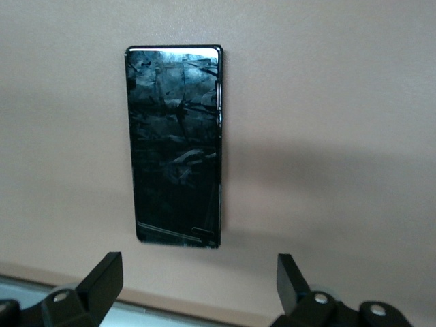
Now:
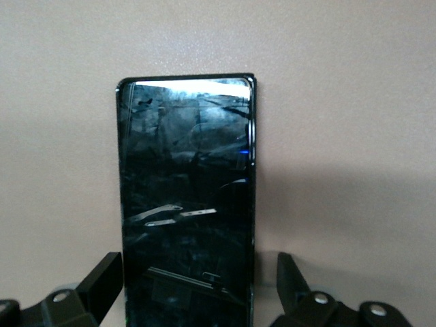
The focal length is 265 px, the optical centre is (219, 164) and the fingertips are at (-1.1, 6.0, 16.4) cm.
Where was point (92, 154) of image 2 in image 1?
[107, 103]
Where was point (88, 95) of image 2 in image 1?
[102, 58]
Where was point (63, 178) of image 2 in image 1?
[85, 121]
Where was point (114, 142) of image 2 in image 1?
[124, 93]
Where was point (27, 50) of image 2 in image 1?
[54, 21]
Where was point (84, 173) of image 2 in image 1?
[101, 116]
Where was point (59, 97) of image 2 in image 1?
[80, 58]
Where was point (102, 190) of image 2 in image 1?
[115, 128]
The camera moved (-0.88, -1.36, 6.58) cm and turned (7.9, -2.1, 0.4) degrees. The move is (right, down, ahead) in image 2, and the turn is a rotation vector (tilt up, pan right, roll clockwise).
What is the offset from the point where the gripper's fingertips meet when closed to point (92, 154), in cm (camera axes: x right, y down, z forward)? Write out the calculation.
Match in image 1: (107, 103)
Lens distortion: small
With the camera's turn undone = (107, 103) rotated by (-7.9, 2.1, -0.4) degrees = (120, 142)
Disparity in x = 120 − 92 = 28 px
Pixels from centre = 120 − 219 = -99 px
Depth = (focal length × move right − pixels from centre × move ahead) ÷ disparity = (265 × (-0.88) − (-99) × 6.58) ÷ 28 = (-233.2 − (-651.42)) ÷ 28 = 418.22 ÷ 28 = 14.9 cm
Right of the camera = (x − centre x) × depth ÷ focal length = (92 − 219) × 14.9 ÷ 265 = -7.1 cm
Down from the camera = (y − centre y) × depth ÷ focal length = (154 − 164) × 14.9 ÷ 265 = -0.6 cm
Offset = (right, down, depth) − fingertips = (-7.1, -0.6, 14.9) − (-1.1, 6.0, 16.4) = (-6.0, -6.6, -1.5) cm
Between the fingers? no
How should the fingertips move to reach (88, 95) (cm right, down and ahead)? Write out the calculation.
Match in image 1: (102, 58)
Lens distortion: small
With the camera's turn undone = (102, 58) rotated by (-7.9, 2.1, -0.4) degrees = (118, 100)
Disparity in x = 118 − 88 = 30 px
Pixels from centre = 118 − 219 = -101 px
Depth = (focal length × move right − pixels from centre × move ahead) ÷ disparity = (265 × (-0.88) − (-101) × 6.58) ÷ 30 = (-233.2 − (-664.58)) ÷ 30 = 431.38 ÷ 30 = 14.4 cm
Right of the camera = (x − centre x) × depth ÷ focal length = (88 − 219) × 14.4 ÷ 265 = -7.1 cm
Down from the camera = (y − centre y) × depth ÷ focal length = (95 − 164) × 14.4 ÷ 265 = -3.7 cm
Offset = (right, down, depth) − fingertips = (-7.1, -3.7, 14.4) − (-1.1, 6.0, 16.4) = (-6.0, -9.7, -2.0) cm
Between the fingers? no
